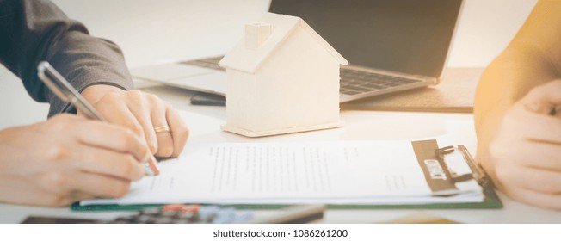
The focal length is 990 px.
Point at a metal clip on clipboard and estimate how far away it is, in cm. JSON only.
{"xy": [470, 163], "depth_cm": 73.1}
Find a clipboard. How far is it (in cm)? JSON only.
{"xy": [422, 157], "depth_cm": 75.1}
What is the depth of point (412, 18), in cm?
105.6
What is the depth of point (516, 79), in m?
0.83
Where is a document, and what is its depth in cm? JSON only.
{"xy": [294, 176], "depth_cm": 71.8}
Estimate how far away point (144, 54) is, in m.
1.30
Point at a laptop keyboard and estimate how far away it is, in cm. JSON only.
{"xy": [347, 78], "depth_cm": 100.7}
